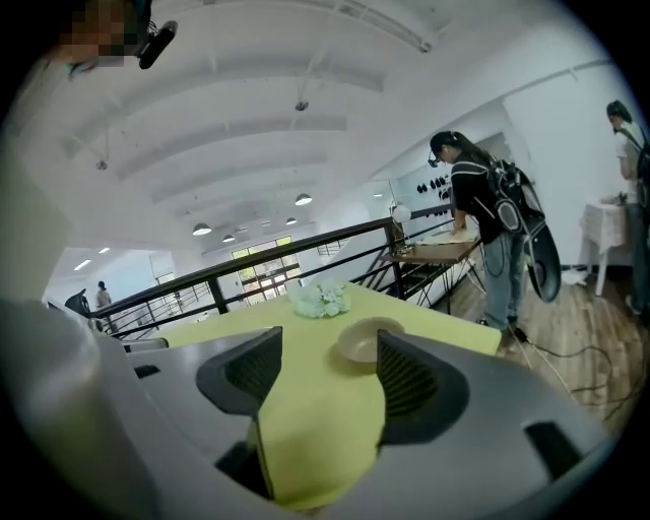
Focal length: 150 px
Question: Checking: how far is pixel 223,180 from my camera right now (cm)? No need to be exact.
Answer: 346

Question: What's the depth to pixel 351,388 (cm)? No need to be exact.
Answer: 19

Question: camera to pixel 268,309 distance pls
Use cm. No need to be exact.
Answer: 62

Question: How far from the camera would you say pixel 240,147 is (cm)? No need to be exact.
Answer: 276

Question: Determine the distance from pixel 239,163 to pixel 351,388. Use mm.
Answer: 4508

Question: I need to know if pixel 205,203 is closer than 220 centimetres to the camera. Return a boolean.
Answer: false

